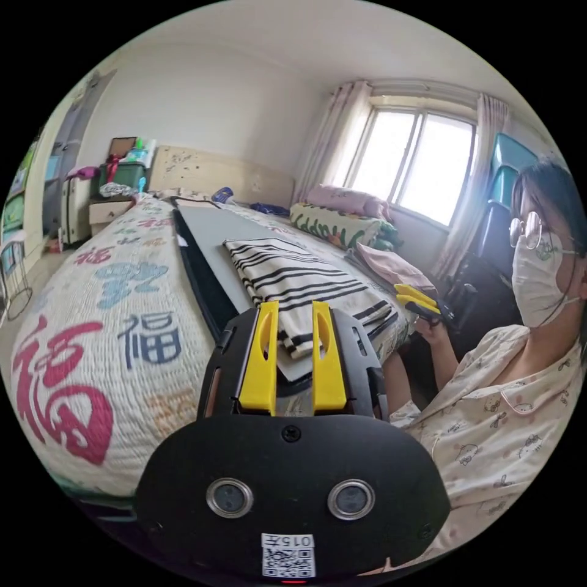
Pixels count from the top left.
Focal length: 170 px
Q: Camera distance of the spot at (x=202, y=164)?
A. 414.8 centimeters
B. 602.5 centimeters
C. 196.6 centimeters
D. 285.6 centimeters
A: C
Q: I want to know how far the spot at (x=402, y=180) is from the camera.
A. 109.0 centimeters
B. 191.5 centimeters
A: B
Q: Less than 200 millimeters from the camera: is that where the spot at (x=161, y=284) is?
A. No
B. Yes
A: A
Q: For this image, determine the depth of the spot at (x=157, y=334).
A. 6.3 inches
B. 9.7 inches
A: B
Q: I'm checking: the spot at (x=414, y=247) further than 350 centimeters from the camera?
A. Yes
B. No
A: B
